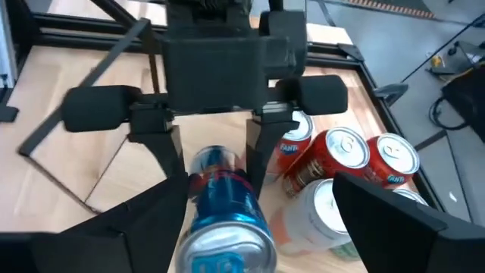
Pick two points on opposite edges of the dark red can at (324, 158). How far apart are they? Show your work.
Actual size ≈ 10.7 cm
Opposite edges: (288, 170), (367, 145)
Size in pixels = √((367 - 288)² + (170 - 145)²) = 83 px
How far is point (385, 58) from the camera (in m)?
2.138
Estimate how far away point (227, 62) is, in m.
0.110
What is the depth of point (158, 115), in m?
0.161
